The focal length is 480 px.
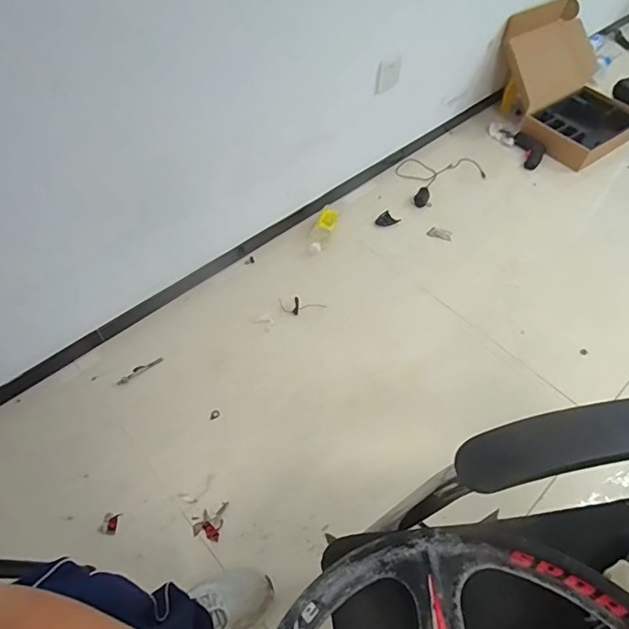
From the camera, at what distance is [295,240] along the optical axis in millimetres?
1351

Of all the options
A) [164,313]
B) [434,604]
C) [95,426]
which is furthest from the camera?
[164,313]

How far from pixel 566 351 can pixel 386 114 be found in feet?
2.79

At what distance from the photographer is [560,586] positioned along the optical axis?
38.7cm

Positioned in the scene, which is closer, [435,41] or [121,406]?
[121,406]

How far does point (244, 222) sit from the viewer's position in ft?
4.17

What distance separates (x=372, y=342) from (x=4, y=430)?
0.85 metres

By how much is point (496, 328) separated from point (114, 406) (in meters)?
0.95

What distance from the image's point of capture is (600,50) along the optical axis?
212.1cm

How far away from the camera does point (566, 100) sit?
5.762 feet

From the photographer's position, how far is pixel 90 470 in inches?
38.57

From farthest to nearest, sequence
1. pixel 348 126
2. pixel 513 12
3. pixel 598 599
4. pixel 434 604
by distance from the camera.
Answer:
pixel 513 12 > pixel 348 126 > pixel 434 604 > pixel 598 599

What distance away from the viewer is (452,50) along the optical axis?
150.8 cm

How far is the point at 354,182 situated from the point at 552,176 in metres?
0.70

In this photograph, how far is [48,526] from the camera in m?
0.92

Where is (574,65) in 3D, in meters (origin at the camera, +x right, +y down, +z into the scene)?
(0.974, -0.934, 1.791)

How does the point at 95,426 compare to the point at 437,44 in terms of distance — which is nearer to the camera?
the point at 95,426

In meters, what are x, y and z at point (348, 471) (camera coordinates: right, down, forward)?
(0.069, 0.321, 0.977)

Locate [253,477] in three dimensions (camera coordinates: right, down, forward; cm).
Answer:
(-12.5, 33.5, 98.2)

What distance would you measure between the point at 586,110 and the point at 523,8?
42.4cm

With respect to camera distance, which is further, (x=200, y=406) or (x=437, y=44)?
(x=437, y=44)

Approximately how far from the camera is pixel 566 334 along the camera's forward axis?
1.22 m

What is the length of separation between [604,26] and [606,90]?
0.52 metres
